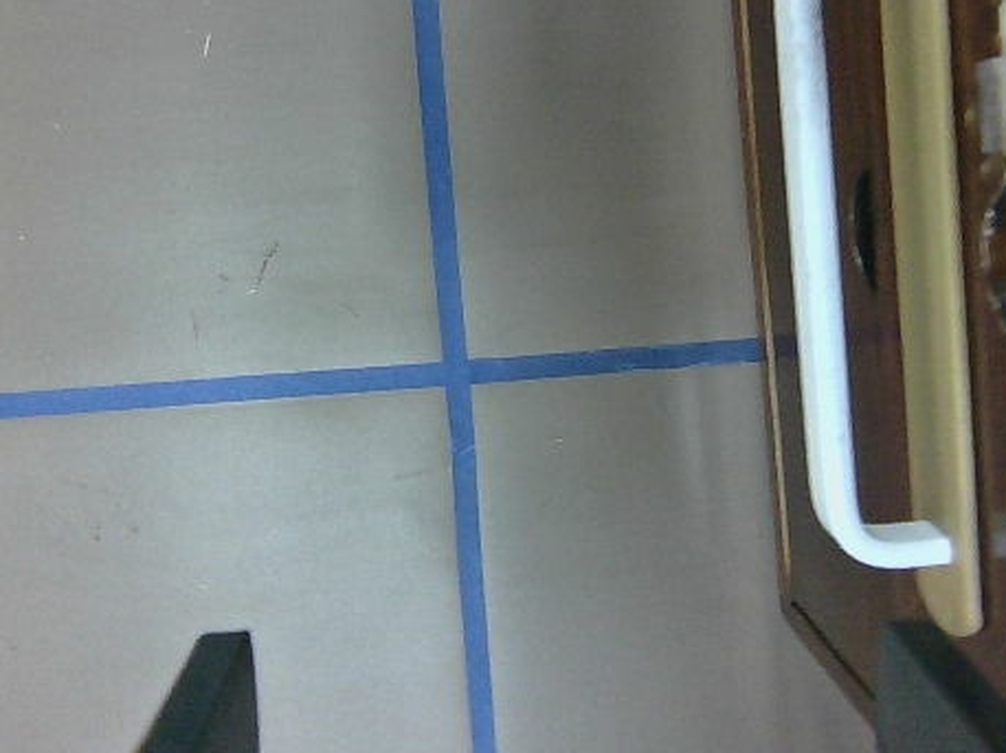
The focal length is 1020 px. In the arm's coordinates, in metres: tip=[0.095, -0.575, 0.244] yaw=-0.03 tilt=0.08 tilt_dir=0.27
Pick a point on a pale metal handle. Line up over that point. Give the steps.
Pale metal handle: at (910, 543)
Where the gripper would land: (468, 372)
Error right in the image ≈ 0.102 m
Error up in the image ≈ -0.018 m
Image right, in the arm's axes = (cos(yaw), sin(yaw)) = (cos(-0.03), sin(-0.03)) = (1.000, -0.030)
Image up, in the arm's axes = (-sin(yaw), cos(yaw)) = (0.030, 1.000)
Move = error right × image right + error up × image up = 0.102 × (1.000, -0.030) + (-0.018) × (0.030, 1.000) = (0.101, -0.021) m
Target = tip + move = (0.095, -0.575) + (0.101, -0.021) = (0.196, -0.596) m
Distance to move = √(0.101² + (-0.021)²) = 0.103 m
Lined up before moving (within 0.02 m)? 0.103 ≥ 0.02, so no
